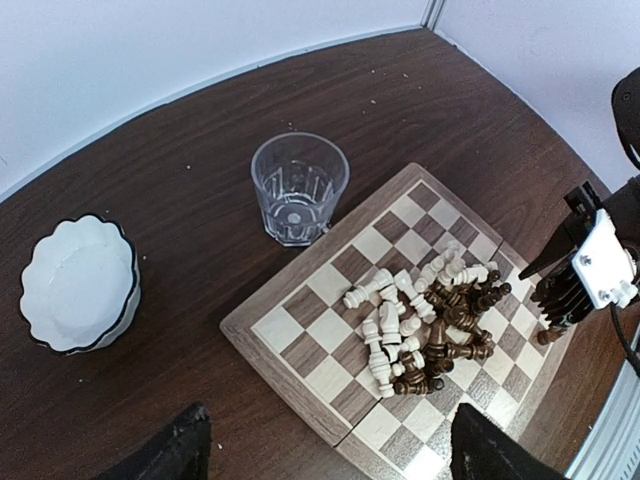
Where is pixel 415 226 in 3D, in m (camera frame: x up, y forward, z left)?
(0.025, 0.348, -0.091)

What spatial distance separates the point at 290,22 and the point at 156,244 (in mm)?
416

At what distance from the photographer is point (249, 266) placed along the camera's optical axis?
1.079ft

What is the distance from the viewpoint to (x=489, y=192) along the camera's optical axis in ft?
1.385

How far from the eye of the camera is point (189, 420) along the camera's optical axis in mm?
80

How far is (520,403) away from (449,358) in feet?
0.338

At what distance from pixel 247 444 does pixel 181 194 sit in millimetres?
270

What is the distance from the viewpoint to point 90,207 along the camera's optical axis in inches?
12.98

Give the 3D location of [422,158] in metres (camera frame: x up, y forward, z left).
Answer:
(0.122, 0.428, -0.125)

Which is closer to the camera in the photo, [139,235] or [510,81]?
[139,235]

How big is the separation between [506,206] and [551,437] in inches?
11.92

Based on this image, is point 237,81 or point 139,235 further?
point 237,81

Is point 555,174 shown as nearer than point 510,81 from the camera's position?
Yes

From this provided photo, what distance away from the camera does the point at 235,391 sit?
0.275 metres

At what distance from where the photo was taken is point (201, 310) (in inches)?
11.90

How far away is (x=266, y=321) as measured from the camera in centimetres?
28.3

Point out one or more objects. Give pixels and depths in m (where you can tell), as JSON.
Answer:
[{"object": "board", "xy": [270, 364], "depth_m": 0.267}, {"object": "white scalloped bowl", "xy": [77, 284], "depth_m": 0.281}, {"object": "clear drinking glass", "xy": [298, 188]}]

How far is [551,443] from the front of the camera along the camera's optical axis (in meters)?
0.281
